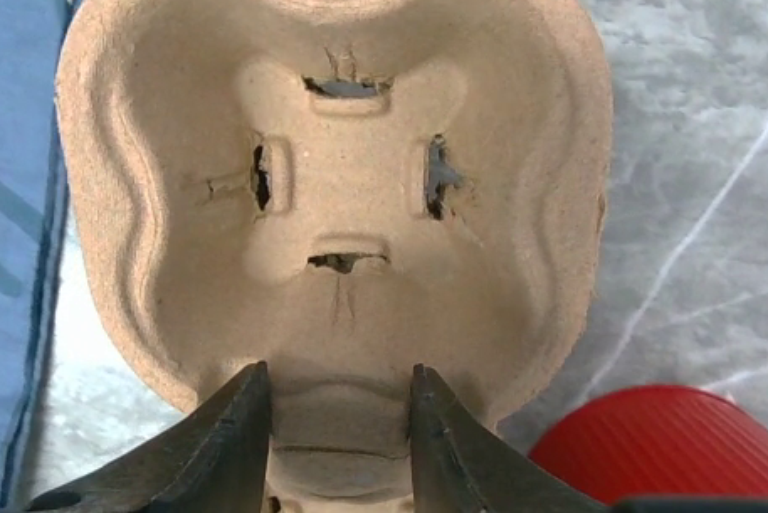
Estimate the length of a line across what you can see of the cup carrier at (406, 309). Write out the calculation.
Actual span ≈ 10.3 cm
Opposite edges: (96, 309), (587, 309)
Apparent span = 587 − 96 = 491 px
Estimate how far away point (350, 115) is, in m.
0.163
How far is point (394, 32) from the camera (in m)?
0.131
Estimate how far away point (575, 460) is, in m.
0.222
